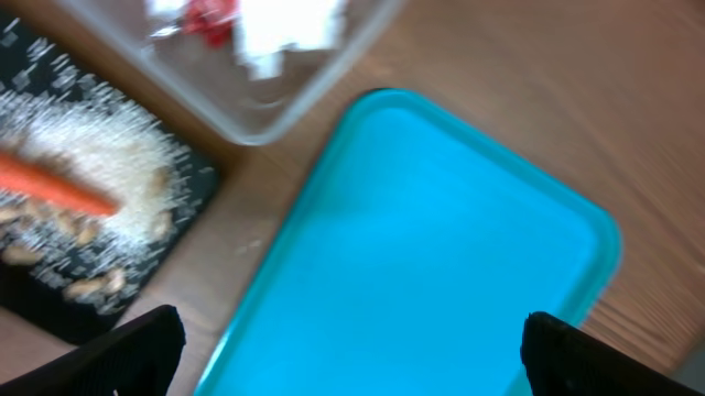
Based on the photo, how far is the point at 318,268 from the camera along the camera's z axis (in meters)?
0.33

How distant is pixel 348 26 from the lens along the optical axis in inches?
11.96

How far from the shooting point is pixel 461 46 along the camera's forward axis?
31.9 centimetres

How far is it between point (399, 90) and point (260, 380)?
0.976 feet

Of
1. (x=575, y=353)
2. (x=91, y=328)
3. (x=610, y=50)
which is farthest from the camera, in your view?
(x=610, y=50)

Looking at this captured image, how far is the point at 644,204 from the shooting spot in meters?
0.36

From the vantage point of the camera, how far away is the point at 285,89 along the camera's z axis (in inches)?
12.01

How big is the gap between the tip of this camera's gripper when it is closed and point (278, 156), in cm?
24.0

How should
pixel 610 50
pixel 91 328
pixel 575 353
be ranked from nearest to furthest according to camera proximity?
pixel 575 353
pixel 91 328
pixel 610 50

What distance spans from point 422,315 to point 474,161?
157mm

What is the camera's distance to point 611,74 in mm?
340

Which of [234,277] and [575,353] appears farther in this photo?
[234,277]

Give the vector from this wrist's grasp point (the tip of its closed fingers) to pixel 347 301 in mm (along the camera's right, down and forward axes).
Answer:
(-5, 64, 244)

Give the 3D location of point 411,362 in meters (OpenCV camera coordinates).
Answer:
(0.057, 0.164, 0.357)

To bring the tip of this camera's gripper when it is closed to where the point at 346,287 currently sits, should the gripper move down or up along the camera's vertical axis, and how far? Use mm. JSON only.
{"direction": "down", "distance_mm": 50}

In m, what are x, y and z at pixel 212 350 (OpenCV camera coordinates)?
(-0.133, 0.142, 0.334)

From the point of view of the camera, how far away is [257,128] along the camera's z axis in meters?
0.31

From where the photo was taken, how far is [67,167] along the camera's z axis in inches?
11.09

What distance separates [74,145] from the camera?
0.28 meters

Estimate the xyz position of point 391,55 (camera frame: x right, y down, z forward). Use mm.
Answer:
(33, -126, 314)

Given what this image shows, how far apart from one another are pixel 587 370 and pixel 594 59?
362 millimetres

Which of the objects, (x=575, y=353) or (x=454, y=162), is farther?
(x=454, y=162)

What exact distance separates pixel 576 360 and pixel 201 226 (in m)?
0.30

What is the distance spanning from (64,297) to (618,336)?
546 mm

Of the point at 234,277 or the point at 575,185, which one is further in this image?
the point at 575,185

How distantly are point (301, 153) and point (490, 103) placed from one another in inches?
7.09

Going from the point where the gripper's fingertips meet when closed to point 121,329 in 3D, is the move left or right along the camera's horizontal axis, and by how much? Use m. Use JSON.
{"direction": "left", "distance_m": 0.049}
